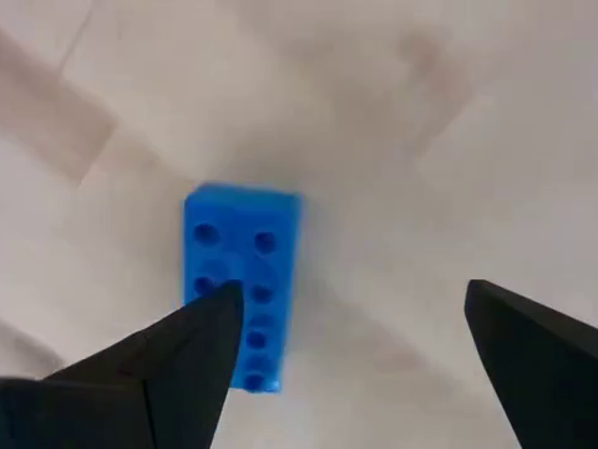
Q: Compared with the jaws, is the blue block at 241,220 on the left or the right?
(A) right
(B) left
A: (B) left
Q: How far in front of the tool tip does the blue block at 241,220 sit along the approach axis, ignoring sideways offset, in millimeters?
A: 8 mm
